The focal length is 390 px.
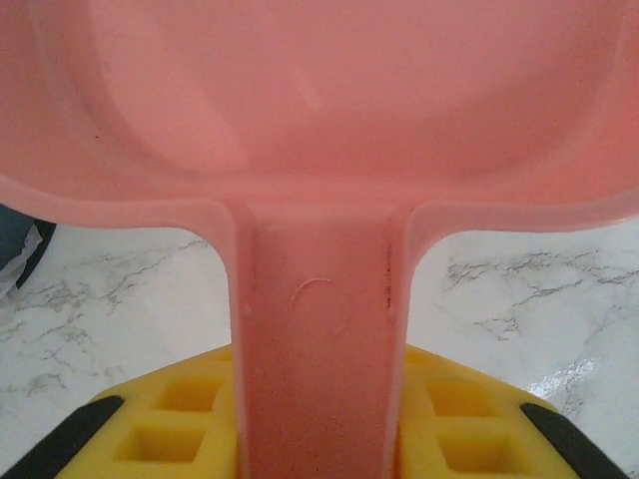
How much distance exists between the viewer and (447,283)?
0.822ft

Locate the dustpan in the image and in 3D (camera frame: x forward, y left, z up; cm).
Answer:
(319, 90), at (8.3, 0.0, 3.2)

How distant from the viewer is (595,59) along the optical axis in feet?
0.263

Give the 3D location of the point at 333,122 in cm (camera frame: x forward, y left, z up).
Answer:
(8.5, -0.3, 2.5)

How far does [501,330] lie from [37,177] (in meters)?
0.257

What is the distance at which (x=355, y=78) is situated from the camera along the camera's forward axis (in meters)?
0.083

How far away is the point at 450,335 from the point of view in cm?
24.9

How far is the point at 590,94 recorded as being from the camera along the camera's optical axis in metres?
0.080

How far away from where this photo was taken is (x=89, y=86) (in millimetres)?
84

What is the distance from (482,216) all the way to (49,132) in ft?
0.263

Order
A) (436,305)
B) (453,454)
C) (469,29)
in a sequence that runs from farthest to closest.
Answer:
(436,305), (469,29), (453,454)

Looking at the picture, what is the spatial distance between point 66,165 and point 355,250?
0.057 meters

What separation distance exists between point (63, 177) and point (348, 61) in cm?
5.9

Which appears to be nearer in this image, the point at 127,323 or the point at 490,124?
the point at 490,124

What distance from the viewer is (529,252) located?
250mm

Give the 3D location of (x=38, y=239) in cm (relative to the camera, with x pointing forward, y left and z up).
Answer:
(24.1, 17.4, -0.1)

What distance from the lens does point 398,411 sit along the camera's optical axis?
6.0 centimetres

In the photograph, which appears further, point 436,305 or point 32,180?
point 436,305
